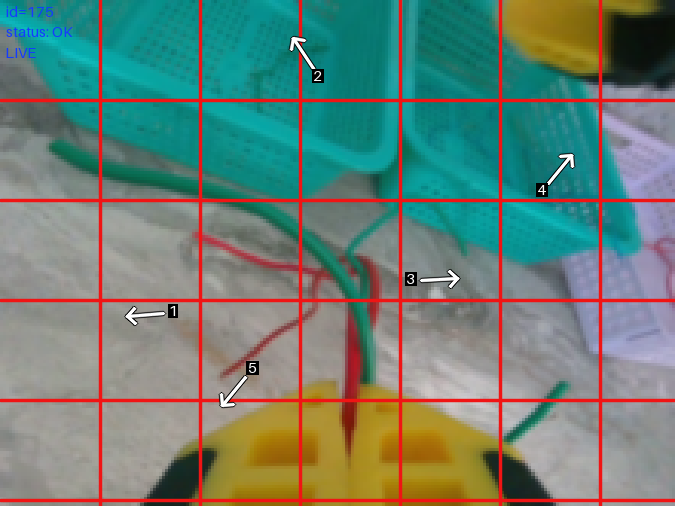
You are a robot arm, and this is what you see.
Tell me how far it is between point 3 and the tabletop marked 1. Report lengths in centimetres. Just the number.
28.8
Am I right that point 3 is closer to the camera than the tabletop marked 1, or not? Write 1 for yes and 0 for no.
0
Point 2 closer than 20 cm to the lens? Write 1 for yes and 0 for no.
0
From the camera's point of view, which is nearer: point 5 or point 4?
point 5
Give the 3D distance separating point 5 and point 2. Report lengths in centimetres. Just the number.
40.6
